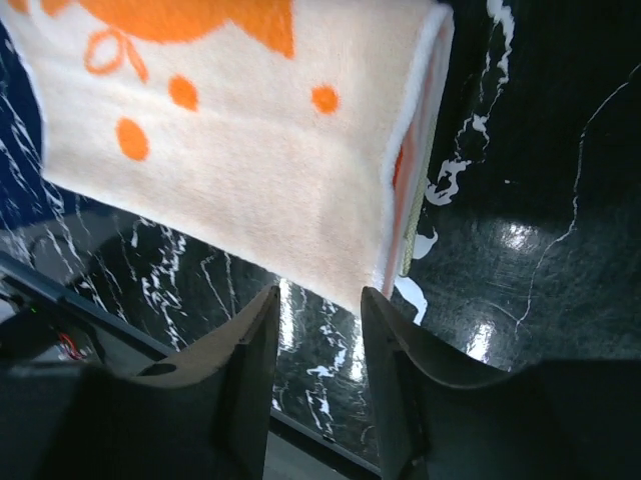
Compare the point at 145,303 with the point at 413,195: which one is closer to the camera? -> the point at 413,195
Compare the point at 561,211 with the point at 96,190: which one is closer to the camera? -> the point at 561,211
Compare the point at 524,28 with the point at 461,162: which one is closer to the camera? -> the point at 524,28
Length of the straight line joining the point at 96,190 and the point at 561,211? -> 254 mm
The point at 378,260 — depth? -> 161 mm
